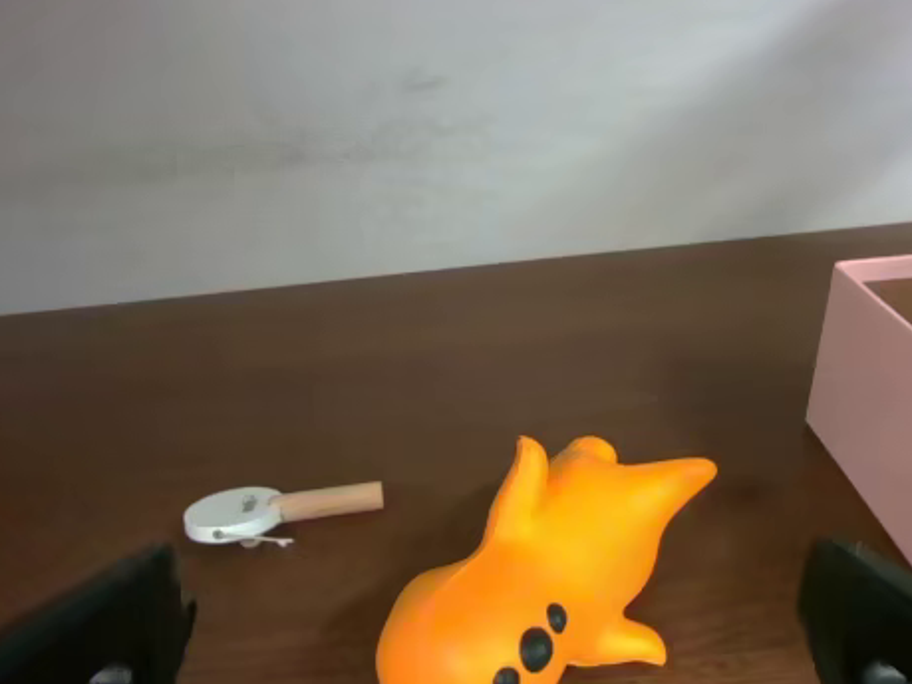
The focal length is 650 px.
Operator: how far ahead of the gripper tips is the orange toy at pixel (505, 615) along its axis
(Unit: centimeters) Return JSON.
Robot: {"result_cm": 8.2}
